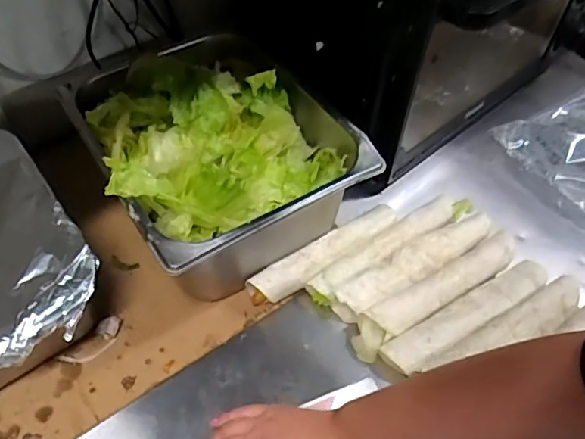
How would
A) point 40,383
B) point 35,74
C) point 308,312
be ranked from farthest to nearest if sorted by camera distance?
point 35,74
point 308,312
point 40,383

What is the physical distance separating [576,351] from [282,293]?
1.017 feet

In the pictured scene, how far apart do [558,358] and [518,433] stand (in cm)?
6.1

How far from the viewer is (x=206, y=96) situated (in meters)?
0.624

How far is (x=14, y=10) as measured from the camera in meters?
0.660

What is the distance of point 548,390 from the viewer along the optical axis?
1.265 feet

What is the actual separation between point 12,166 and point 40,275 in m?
0.163

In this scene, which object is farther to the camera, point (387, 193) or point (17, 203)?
point (387, 193)

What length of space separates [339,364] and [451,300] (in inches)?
5.76

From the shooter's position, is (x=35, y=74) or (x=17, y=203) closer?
(x=17, y=203)

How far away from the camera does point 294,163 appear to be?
648 mm

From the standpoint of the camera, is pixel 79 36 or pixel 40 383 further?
pixel 79 36

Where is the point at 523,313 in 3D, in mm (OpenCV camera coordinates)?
(253, 103, 612)

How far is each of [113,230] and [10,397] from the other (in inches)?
9.01

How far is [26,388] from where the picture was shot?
21.96 inches

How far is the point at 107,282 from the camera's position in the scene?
2.129ft

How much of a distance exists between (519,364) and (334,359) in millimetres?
237

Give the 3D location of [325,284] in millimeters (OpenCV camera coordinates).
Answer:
(37, 75, 627)

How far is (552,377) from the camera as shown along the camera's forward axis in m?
0.386

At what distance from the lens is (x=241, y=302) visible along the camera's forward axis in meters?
0.633

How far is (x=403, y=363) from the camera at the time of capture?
57.6cm

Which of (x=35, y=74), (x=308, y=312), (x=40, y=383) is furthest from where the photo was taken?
(x=35, y=74)

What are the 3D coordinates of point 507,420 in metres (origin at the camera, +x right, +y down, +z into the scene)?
(0.154, 0.144, 0.399)
